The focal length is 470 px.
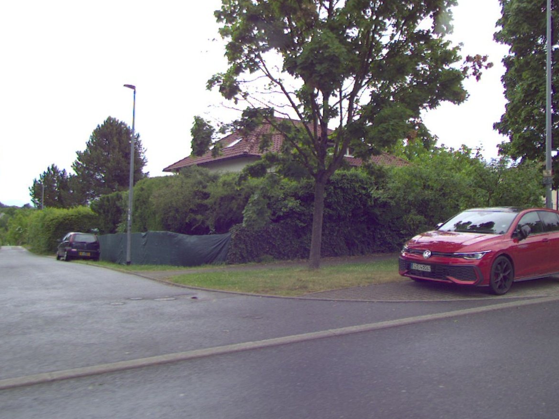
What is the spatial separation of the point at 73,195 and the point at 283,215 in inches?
1657

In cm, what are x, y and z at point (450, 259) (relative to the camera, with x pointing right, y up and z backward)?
(280, -78, -801)

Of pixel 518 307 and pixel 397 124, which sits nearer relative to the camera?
pixel 518 307

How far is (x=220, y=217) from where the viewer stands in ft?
55.3

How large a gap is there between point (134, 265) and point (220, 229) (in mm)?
4414

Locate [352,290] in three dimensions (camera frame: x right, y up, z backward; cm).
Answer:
(123, -134, -821)

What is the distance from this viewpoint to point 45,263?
14.5m

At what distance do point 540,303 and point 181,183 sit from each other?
1141cm

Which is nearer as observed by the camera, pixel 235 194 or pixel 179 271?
pixel 179 271

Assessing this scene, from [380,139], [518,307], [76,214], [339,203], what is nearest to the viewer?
[518,307]

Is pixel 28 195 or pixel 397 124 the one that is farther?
pixel 28 195

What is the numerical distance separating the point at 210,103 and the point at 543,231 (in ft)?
22.7

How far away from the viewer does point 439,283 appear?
878 cm

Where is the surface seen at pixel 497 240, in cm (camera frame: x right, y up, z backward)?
(367, -50, -830)

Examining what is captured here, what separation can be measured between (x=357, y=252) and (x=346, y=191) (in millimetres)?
2143

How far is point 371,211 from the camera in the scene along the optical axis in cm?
1748

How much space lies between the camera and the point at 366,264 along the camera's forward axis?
12.3 meters

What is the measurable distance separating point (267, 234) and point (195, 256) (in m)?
2.52

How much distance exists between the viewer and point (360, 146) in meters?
10.9

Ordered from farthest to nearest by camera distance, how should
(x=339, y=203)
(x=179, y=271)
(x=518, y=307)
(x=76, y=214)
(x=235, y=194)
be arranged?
(x=76, y=214)
(x=339, y=203)
(x=235, y=194)
(x=179, y=271)
(x=518, y=307)

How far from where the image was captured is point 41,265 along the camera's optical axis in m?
14.3

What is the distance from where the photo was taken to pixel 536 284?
8.99m

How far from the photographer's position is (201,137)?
35.2ft
